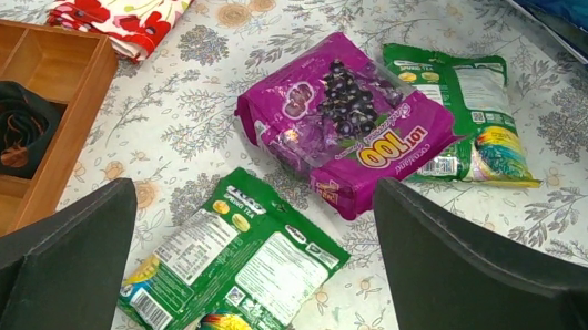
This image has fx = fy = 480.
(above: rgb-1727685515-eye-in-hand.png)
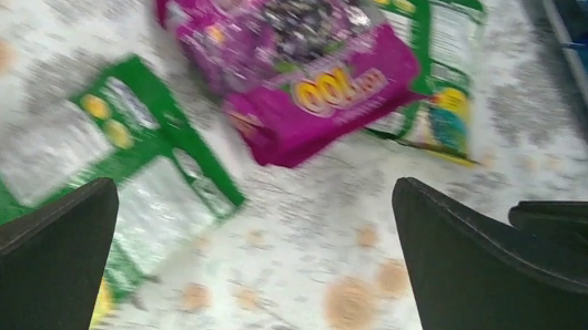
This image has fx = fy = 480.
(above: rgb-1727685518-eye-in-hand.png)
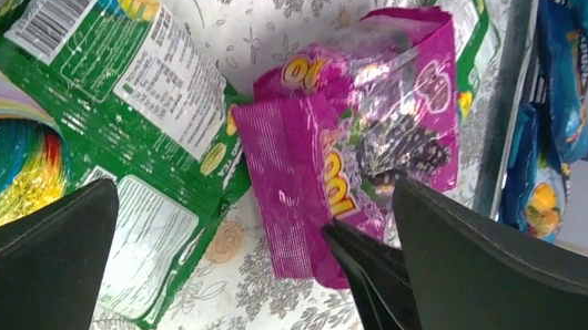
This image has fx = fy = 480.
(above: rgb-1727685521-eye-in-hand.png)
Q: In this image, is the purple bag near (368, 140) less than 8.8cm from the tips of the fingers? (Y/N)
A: N.
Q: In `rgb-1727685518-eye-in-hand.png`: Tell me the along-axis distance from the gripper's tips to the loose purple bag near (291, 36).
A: 17.3cm.
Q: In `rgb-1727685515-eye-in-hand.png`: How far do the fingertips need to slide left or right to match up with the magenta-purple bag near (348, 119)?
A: Right: 7.8cm.
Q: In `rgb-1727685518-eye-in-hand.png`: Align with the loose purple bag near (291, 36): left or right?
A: Right.
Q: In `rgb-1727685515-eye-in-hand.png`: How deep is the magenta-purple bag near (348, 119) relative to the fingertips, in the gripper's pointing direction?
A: 20.1cm.
